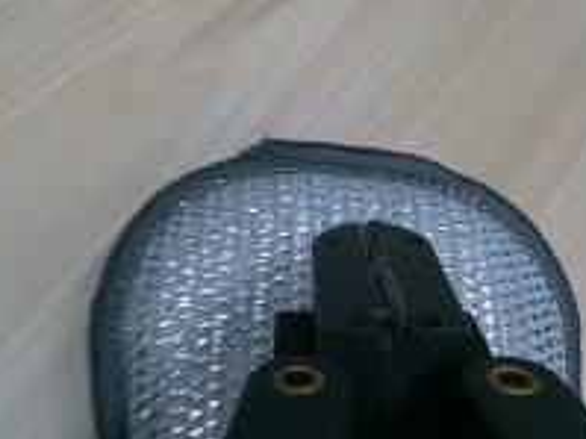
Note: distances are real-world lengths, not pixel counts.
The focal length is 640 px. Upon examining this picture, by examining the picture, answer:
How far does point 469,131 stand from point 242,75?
0.062 m

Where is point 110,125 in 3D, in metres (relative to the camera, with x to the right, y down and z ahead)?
(-0.045, -0.023, 0.159)

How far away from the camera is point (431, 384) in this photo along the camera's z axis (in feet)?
0.258

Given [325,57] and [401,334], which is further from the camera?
[325,57]

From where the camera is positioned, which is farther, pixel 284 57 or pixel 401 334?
pixel 284 57

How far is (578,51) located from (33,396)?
171 mm

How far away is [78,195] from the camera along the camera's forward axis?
15.0cm

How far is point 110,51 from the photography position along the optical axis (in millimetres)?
170

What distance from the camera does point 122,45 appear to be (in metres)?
0.171

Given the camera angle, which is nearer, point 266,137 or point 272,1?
point 266,137

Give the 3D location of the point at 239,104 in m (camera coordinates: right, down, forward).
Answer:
(-0.014, -0.030, 0.166)

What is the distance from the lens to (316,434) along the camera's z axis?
0.203 ft

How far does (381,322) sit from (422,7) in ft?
0.436

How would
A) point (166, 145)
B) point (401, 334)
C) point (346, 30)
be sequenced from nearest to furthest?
point (401, 334) < point (166, 145) < point (346, 30)

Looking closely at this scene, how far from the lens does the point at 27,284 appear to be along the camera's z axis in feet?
0.457

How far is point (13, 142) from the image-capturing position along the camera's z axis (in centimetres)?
15.5

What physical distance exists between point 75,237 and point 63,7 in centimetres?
7.0

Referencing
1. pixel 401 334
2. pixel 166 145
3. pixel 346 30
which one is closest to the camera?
pixel 401 334

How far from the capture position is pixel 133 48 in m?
0.171

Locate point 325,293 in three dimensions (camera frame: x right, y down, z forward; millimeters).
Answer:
(5, 10, 88)

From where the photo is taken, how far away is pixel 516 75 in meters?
0.179

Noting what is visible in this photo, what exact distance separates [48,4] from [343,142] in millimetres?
89

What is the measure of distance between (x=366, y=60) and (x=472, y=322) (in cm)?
11.1
